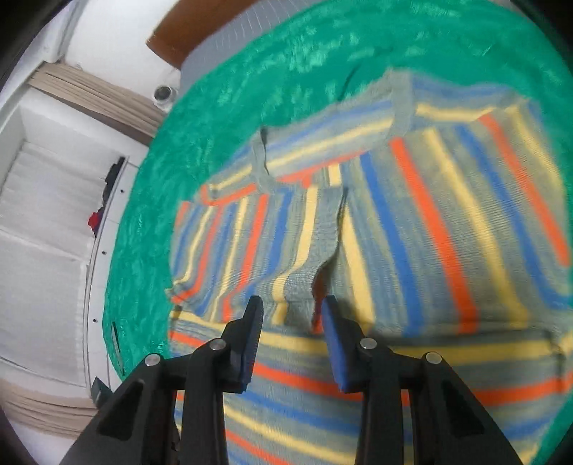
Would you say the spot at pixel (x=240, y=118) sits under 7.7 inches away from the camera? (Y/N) N
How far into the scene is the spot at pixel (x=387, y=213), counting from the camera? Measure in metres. Approximately 0.123 metres.
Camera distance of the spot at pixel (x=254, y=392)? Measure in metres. Close to 0.148 metres.
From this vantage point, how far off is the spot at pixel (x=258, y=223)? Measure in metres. Looks like 0.192 metres.
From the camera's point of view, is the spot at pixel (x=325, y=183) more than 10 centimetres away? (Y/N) Y
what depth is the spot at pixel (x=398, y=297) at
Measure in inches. I'd estimate 4.2 inches.
